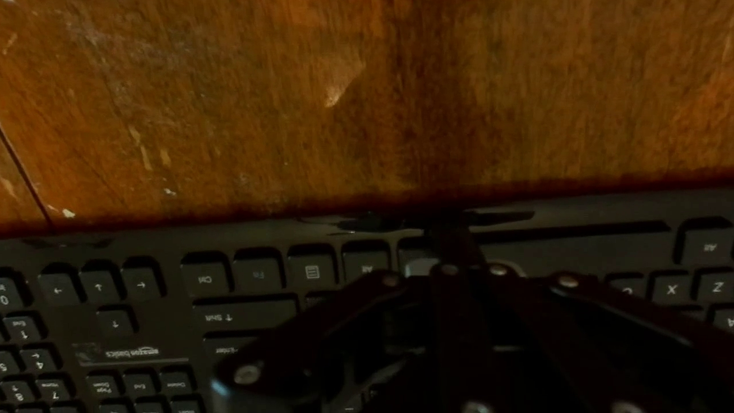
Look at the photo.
What's the camera's distance to pixel [688, 42]?

I'd say 0.154m.

Need the closer of pixel [567, 378] and pixel [644, 37] to the camera.

Pixel [567, 378].

Pixel [473, 200] nearer to the lens than pixel [615, 55]?

no

What's the distance from my viewpoint to the long blank space key at [580, 253]?

It's about 0.181m away.

